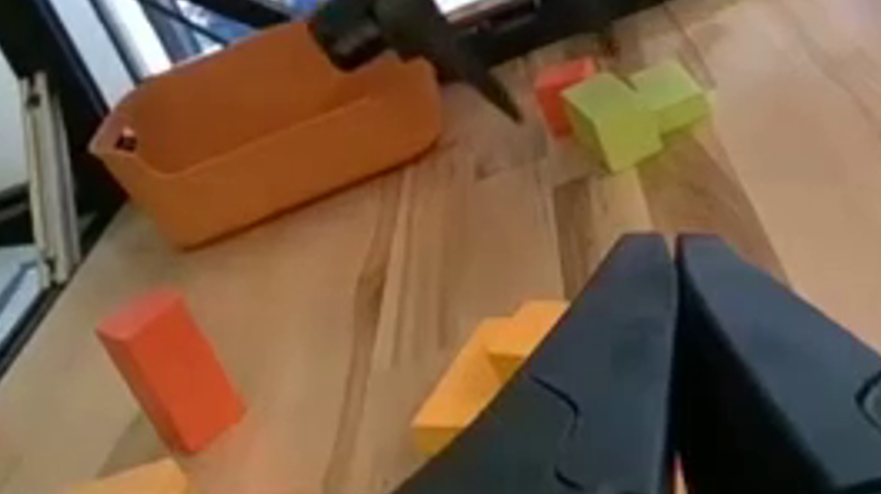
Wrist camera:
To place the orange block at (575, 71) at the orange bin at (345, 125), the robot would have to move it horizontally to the left in the image.
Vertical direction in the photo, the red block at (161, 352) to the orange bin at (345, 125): up.
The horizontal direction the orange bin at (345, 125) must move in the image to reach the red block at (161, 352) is left.
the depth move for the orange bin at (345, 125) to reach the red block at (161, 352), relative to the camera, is closer
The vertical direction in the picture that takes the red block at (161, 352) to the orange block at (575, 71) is up.
